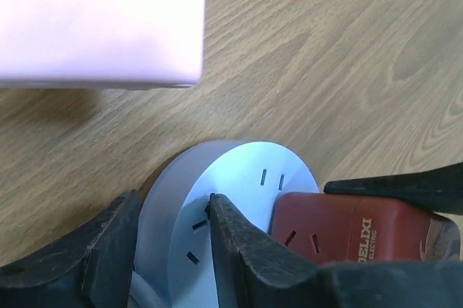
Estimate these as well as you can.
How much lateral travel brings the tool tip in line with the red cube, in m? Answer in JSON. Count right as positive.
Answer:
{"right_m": 0.065}
